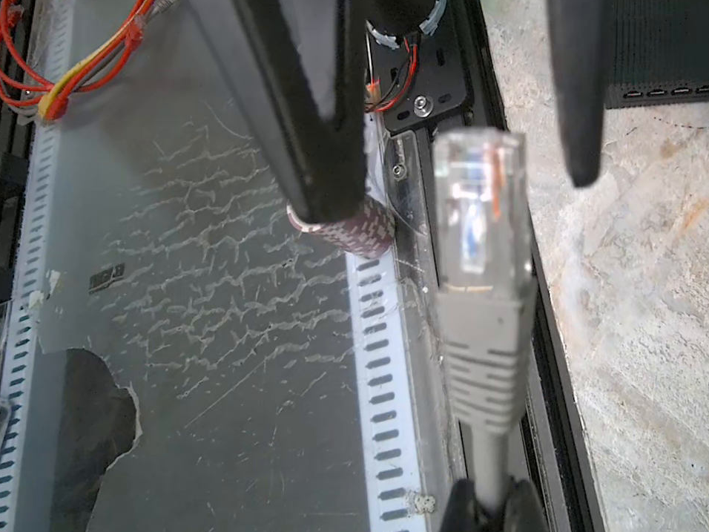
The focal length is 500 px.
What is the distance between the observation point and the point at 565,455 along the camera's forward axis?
0.933 ft

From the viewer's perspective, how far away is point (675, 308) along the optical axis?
257mm

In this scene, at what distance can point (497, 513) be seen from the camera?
3.31 inches

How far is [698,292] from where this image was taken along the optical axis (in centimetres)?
25.1

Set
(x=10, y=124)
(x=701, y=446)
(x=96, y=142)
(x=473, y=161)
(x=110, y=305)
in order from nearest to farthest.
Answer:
(x=473, y=161), (x=701, y=446), (x=110, y=305), (x=96, y=142), (x=10, y=124)

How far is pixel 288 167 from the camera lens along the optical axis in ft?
0.25

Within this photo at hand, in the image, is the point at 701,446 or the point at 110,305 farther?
the point at 110,305

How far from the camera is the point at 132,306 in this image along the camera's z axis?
50.5 cm

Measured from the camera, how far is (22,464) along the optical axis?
53.5 centimetres

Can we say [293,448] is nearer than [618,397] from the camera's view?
No

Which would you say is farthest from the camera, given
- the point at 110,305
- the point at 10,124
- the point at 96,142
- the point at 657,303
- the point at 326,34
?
the point at 10,124

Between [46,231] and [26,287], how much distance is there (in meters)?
0.05

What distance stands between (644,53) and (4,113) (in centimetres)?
70.8

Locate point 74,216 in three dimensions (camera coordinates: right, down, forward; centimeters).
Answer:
(-26.0, -5.0, 58.1)

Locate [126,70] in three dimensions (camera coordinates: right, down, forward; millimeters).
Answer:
(-227, -196, 595)

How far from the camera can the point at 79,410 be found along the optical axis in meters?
0.51

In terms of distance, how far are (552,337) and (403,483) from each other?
12.8 cm

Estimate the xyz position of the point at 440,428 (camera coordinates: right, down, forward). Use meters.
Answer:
(0.057, 0.096, 0.324)

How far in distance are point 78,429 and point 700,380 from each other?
0.49 meters

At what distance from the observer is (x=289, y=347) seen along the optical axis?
40.1cm

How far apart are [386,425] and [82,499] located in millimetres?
276

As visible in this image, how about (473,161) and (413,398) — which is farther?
(413,398)

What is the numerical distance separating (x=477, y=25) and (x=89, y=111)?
43.4 cm
